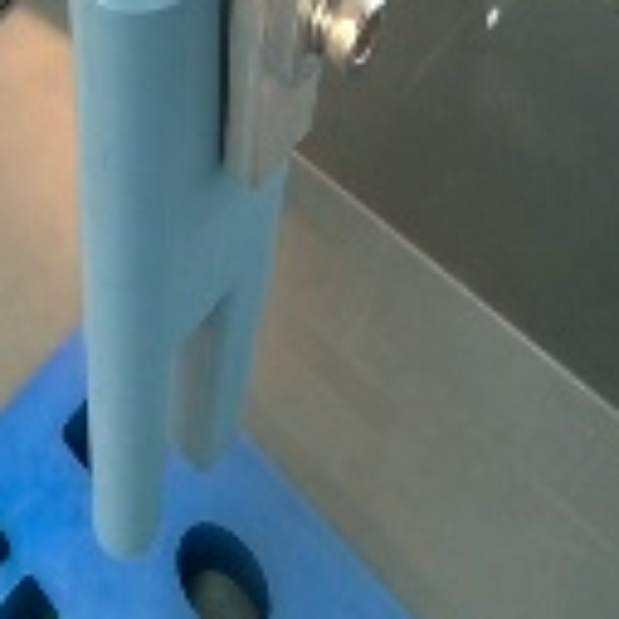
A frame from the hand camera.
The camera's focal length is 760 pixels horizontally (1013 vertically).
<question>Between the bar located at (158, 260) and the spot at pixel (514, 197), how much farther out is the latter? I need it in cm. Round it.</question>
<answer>28 cm</answer>
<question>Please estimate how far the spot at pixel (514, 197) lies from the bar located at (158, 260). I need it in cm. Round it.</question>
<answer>31 cm</answer>
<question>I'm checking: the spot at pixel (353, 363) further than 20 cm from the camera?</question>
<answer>Yes</answer>
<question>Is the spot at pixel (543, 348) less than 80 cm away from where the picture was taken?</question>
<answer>Yes</answer>
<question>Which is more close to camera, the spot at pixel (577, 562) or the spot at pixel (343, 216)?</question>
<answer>The spot at pixel (577, 562)</answer>
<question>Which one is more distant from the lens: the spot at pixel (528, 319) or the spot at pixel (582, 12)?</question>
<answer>The spot at pixel (528, 319)</answer>
